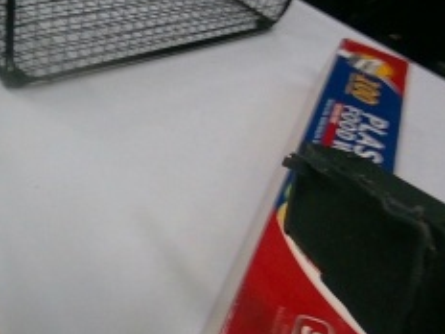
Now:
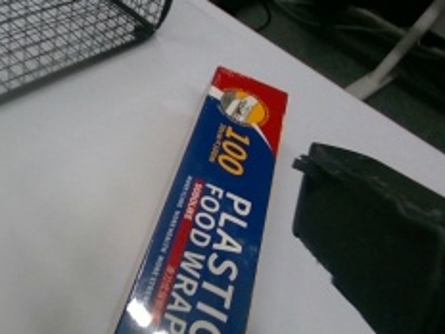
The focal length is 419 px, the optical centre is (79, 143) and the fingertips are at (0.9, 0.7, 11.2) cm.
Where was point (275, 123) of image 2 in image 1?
[399, 78]
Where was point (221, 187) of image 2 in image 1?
[358, 108]
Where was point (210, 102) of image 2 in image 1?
[339, 59]
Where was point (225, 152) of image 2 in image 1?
[358, 90]
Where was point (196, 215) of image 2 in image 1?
[339, 122]
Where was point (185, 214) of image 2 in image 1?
[330, 119]
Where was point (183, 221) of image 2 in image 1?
[329, 125]
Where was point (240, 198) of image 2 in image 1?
[376, 117]
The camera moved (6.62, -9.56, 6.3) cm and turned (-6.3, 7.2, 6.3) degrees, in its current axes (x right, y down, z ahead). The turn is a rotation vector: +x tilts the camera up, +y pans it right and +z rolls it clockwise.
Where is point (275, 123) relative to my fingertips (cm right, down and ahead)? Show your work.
In image 1: (399, 78)
Lens distortion: small
Corrected for the turn = (399, 78) rotated by (6.3, -7.2, -6.3) degrees = (319, 7)
Disparity in y = 7 - 123 = -116 px
Pixels from centre = 7 - 143 = -136 px
Depth = (focal length × move down - pixels from centre × move ahead) / disparity = (419 × (-9.56) - (-136) × 6.3) / (-116) = (-4005.64 - (-856.8)) / (-116) = -3148.84 / (-116) = 27.1 cm
Right of the camera = (x - centre x) × depth / focal length = (275 - 79) × 27.1 / 419 = 12.7 cm
Down from the camera = (y - centre y) × depth / focal length = (123 - 143) × 27.1 / 419 = -1.3 cm
Offset = (right, down, depth) - fingertips = (12.7, -1.3, 27.1) - (0.9, 0.7, 11.2) = (11.8, -2.0, 15.9) cm
Between the fingers? no
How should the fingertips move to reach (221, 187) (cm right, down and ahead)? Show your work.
In image 1: (358, 108)
Lens distortion: small
Corrected for the turn = (358, 108) rotated by (6.3, -7.2, -6.3) degrees = (284, 39)
Disparity in y = 39 - 187 = -148 px
Pixels from centre = 39 - 143 = -104 px
Depth = (focal length × move down - pixels from centre × move ahead) / disparity = (419 × (-9.56) - (-104) × 6.3) / (-148) = (-4005.64 - (-655.2)) / (-148) = -3350.44 / (-148) = 22.6 cm
Right of the camera = (x - centre x) × depth / focal length = (221 - 79) × 22.6 / 419 = 7.7 cm
Down from the camera = (y - centre y) × depth / focal length = (187 - 143) × 22.6 / 419 = 2.4 cm
Offset = (right, down, depth) - fingertips = (7.7, 2.4, 22.6) - (0.9, 0.7, 11.2) = (6.8, 1.7, 11.4) cm
Between the fingers? no
